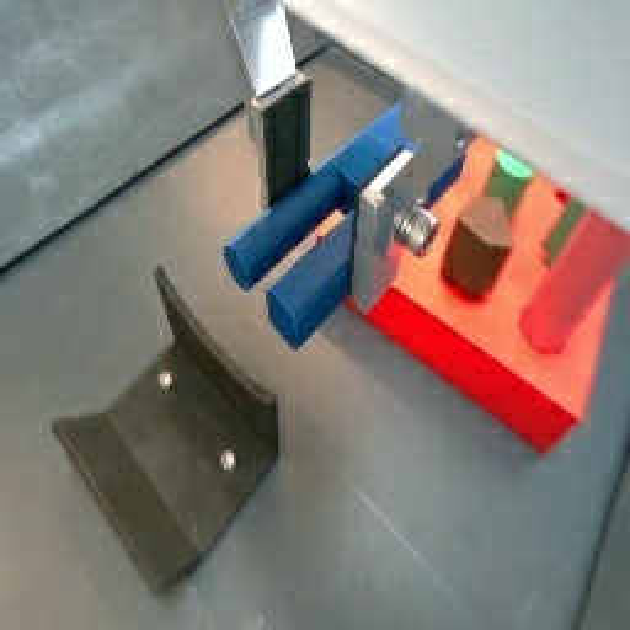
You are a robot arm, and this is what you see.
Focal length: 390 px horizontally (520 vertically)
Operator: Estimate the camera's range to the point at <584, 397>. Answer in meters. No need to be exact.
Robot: 0.28 meters
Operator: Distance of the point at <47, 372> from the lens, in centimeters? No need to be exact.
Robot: 32 centimeters
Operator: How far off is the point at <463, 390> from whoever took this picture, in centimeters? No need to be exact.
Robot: 33 centimeters
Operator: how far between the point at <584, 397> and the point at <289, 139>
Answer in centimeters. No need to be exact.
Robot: 27 centimeters
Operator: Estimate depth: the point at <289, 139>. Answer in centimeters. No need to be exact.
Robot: 14 centimeters
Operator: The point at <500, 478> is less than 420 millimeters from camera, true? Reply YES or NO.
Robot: YES
